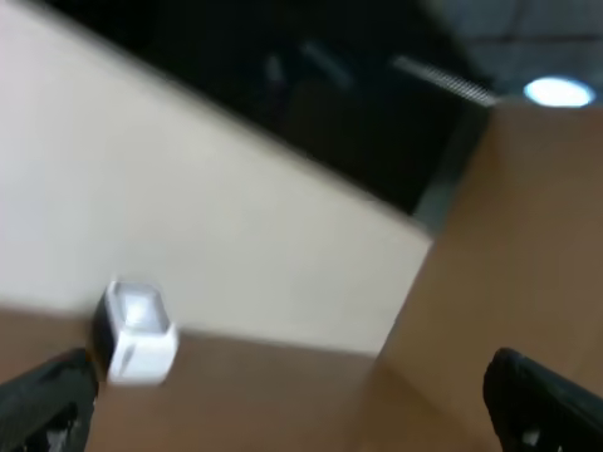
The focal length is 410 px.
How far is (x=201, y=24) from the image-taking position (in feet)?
3.37

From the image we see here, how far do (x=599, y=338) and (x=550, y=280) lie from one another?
14.5 cm

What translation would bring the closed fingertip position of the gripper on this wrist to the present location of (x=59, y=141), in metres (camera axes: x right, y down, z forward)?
(-0.312, -0.145, 0.426)

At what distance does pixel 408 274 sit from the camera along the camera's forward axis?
1.12 m

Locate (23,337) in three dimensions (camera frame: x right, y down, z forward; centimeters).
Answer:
(-32.3, 12.9, 46.0)

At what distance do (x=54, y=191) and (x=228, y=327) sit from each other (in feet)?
1.31

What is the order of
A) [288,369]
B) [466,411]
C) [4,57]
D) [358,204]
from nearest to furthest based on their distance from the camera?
[4,57] → [288,369] → [358,204] → [466,411]

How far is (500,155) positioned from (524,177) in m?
0.10

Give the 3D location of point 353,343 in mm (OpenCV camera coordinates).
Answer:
(136, 307, 1070)

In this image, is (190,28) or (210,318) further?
(190,28)

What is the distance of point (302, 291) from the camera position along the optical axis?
0.89 m

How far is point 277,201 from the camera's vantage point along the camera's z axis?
764 millimetres

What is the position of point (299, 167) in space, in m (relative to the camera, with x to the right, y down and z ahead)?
(-0.004, -0.110, 0.771)

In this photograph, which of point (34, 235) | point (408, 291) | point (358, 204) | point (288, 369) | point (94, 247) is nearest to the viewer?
point (34, 235)

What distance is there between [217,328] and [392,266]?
50.0cm

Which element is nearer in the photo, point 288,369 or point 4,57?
point 4,57

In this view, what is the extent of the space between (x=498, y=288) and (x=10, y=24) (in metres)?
1.04

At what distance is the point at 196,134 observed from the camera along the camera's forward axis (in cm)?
62.8

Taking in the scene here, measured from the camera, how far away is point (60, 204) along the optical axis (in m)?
0.55

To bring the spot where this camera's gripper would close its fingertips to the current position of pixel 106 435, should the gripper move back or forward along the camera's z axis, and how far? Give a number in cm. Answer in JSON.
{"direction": "forward", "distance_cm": 29.6}

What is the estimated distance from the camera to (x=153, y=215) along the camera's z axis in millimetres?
631

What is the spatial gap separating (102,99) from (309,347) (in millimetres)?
642

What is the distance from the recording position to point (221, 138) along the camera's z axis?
657 millimetres

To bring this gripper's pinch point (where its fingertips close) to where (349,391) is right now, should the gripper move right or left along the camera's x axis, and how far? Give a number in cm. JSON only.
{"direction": "right", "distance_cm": 9.7}

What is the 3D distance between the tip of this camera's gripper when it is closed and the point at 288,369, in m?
0.68

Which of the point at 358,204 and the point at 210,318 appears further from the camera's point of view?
the point at 358,204

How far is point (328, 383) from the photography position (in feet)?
2.54
